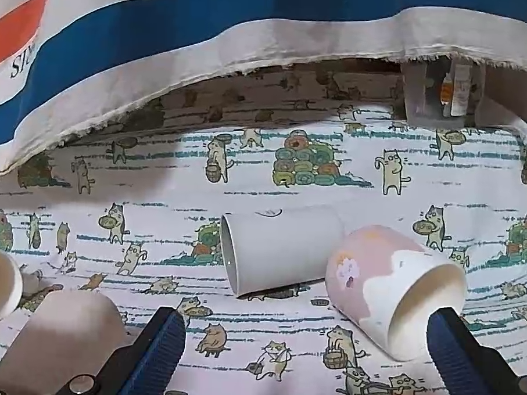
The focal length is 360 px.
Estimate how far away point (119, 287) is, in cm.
34.8
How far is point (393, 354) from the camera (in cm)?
23.9
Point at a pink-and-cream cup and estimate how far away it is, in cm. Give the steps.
Position in the image: (386, 282)
Opposite edges: (359, 327), (425, 248)
Size in the image = sqrt((425 - 359)**2 + (327 - 248)**2) = 103 px
Real size ~ 7.3 cm
Distance = focal length * real size / size in the image = 360 * 7.3 / 103 = 25.5 cm
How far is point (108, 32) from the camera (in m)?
0.268
